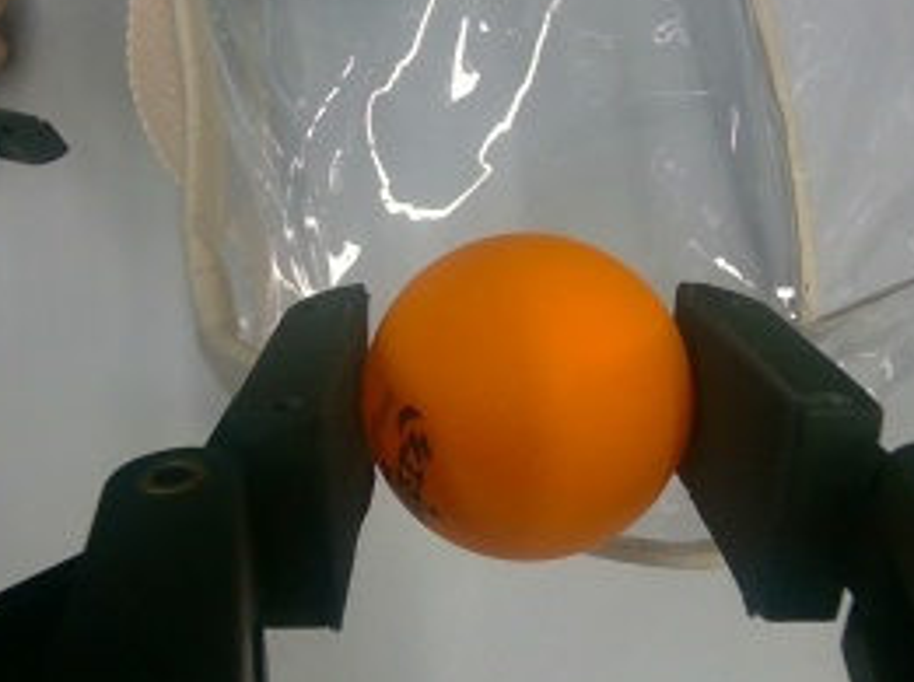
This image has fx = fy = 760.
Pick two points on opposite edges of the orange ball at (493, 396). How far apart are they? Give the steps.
Actual span ≈ 4.0 cm
Opposite edges: (365, 396), (691, 396)
Apparent span = 691 - 365 = 326 px
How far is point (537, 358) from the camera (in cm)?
8.4
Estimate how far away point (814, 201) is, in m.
0.339
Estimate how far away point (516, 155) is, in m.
0.343
